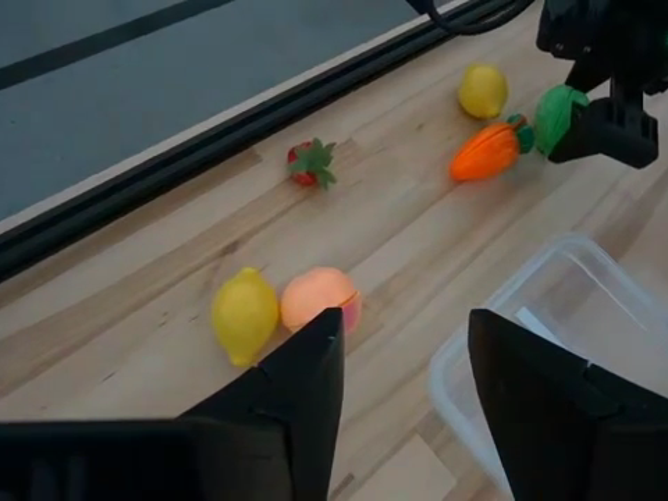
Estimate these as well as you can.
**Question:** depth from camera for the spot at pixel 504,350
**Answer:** About 8.3 cm.

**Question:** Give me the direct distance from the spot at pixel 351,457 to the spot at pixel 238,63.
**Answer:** About 140.6 cm.

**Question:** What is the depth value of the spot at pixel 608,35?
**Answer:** About 30.7 cm.

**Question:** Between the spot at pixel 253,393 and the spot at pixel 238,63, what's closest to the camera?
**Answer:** The spot at pixel 253,393.

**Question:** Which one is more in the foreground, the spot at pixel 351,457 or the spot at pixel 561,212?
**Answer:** The spot at pixel 351,457.

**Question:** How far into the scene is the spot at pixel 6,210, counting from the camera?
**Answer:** About 114.8 cm.

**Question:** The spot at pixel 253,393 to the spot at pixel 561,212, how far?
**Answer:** About 40.3 cm.

